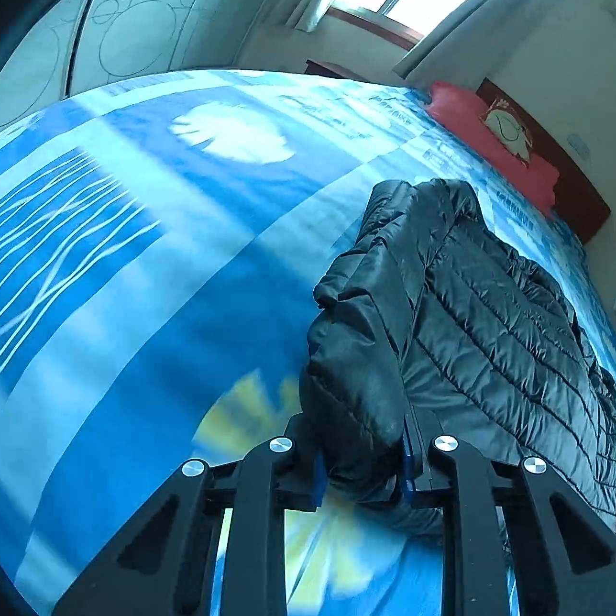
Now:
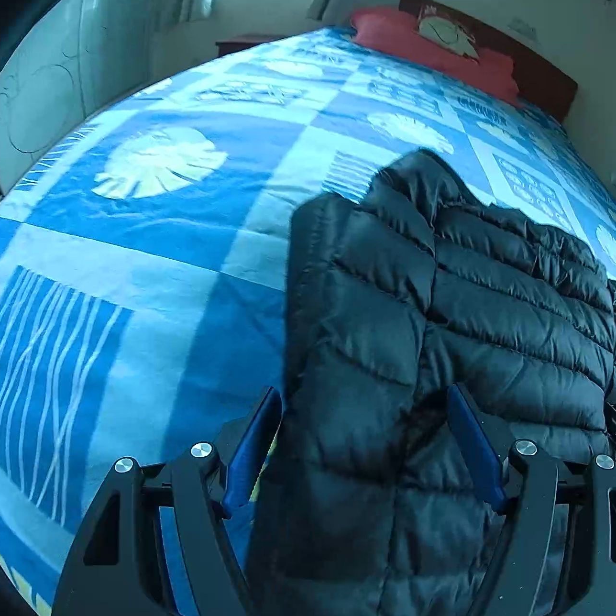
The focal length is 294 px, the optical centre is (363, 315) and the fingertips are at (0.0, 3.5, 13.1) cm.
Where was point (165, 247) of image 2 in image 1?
[216, 199]
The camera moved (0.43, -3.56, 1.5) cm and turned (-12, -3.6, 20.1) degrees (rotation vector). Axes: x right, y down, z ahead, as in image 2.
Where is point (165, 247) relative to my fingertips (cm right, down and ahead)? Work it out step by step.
Same point in image 1: (216, 199)
Lens distortion: noticeable, but triangulation still works here
Without the rotation = (216, 199) rotated by (12, 3.6, -20.1) degrees = (183, 188)
Shift in y = 188 - 247 = -59 px
Pixels from centre = 188 - 315 = -127 px
Depth = (focal length * move down - pixels from centre * move ahead) / shift = (294 * (-3.56) - (-127) * 1.5) / (-59) = (-1046.64 - (-190.5)) / (-59) = -856.14 / (-59) = 14.5 cm
Right of the camera ~ -12.0 cm
Down from the camera ~ -4.2 cm
Offset = (right, down, depth) - fingertips = (-12.0, -4.2, 14.5) - (0.0, 3.5, 13.1) = (-12.0, -7.7, 1.4) cm
Between the fingers? no
